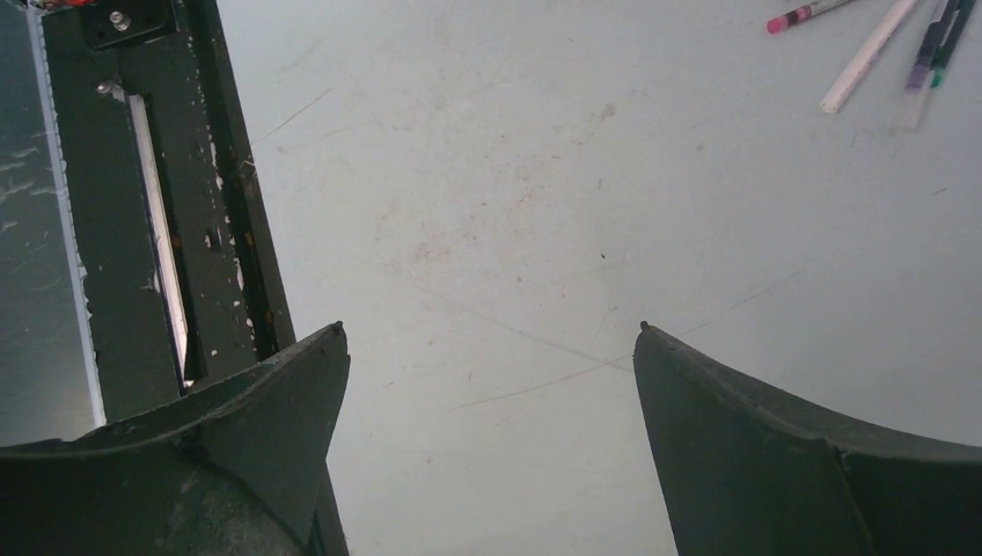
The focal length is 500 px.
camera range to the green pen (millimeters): 348
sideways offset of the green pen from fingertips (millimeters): 319 to the right
